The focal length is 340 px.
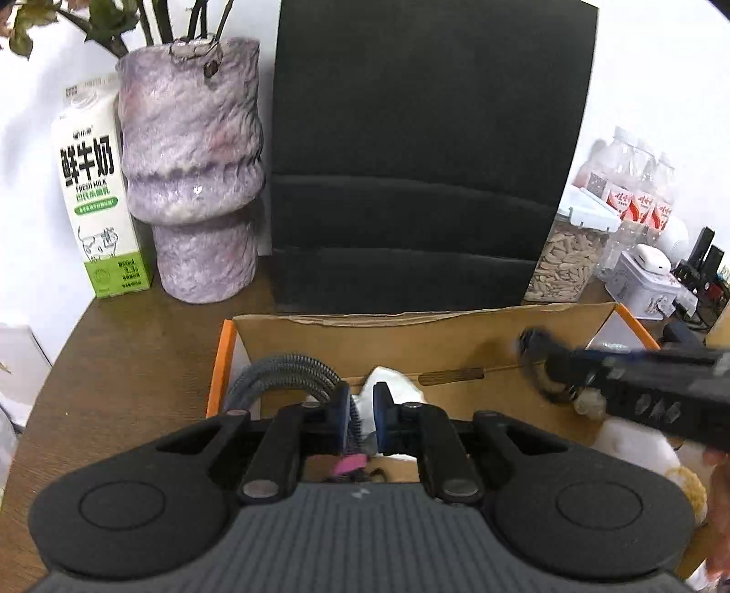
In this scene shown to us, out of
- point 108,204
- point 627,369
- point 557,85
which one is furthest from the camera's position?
point 108,204

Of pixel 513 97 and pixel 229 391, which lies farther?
pixel 513 97

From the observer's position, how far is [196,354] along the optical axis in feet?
0.856

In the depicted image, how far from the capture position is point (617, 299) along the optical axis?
0.380 meters

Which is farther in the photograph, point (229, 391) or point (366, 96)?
point (366, 96)

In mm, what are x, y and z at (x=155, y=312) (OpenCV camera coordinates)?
(-205, 8, 293)

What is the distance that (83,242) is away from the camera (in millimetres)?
256

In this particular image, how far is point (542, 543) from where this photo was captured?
0.039 metres

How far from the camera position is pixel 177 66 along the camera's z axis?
0.542 ft

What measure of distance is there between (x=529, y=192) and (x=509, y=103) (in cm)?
8.2

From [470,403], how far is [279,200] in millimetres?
217

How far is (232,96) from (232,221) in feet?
0.364

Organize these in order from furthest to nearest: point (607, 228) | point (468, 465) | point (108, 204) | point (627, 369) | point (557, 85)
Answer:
point (607, 228)
point (108, 204)
point (557, 85)
point (627, 369)
point (468, 465)

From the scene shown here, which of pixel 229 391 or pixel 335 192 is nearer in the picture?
pixel 229 391

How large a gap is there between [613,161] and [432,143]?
292 mm

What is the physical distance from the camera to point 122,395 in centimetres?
21.6

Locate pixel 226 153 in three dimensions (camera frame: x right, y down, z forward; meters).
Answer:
(-0.104, -0.116, 0.227)

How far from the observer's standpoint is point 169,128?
0.193 meters

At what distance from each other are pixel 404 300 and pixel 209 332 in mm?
184

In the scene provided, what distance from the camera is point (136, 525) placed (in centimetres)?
4.0

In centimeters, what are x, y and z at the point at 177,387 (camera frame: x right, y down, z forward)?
(-14.4, 6.5, 23.2)

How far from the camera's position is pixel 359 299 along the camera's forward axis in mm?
318
